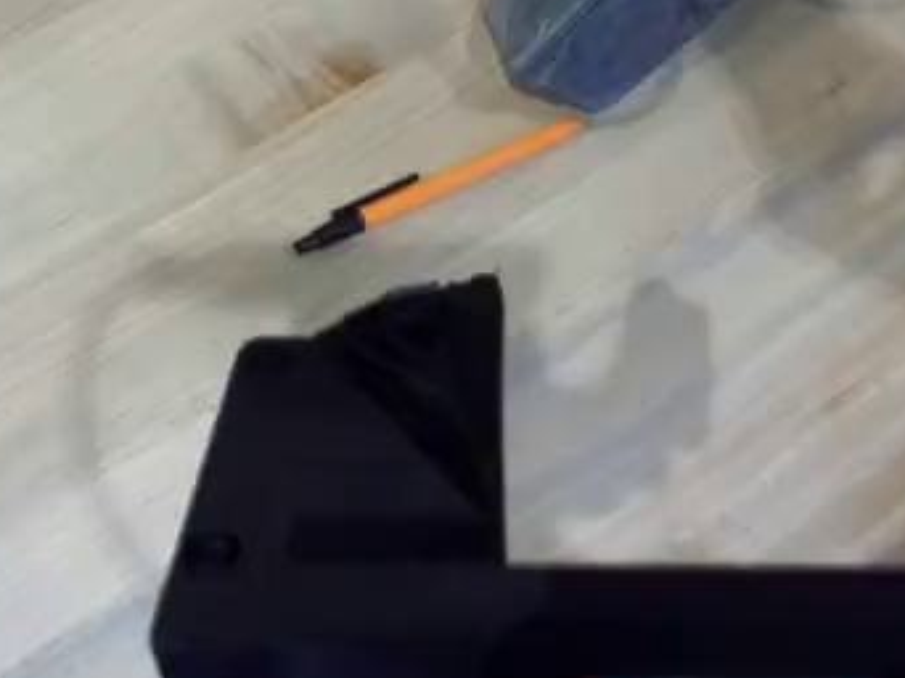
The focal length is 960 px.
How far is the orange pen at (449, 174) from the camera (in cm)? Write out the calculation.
Real span ≈ 14.5 cm
Opposite edges: (295, 244), (580, 117)
Apparent span = sqrt((580 - 295)^2 + (244 - 117)^2) = 312 px
Distance from the camera = focal length * real span / apparent span = 960 * 14.5 / 312 = 44.6 cm
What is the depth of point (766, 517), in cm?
46.3
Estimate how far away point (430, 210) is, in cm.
44.7
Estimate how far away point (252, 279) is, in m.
0.43
